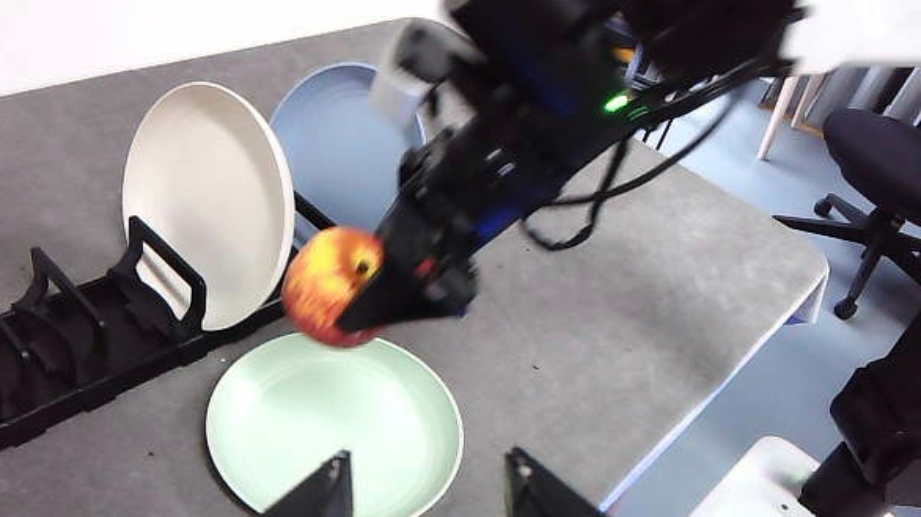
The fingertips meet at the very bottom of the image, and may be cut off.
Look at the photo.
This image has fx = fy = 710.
To be in line with the apple, the fingertips should slide 2 inches left.
Measured along the approach axis, the fingertips are short of the apple by 12 inches.
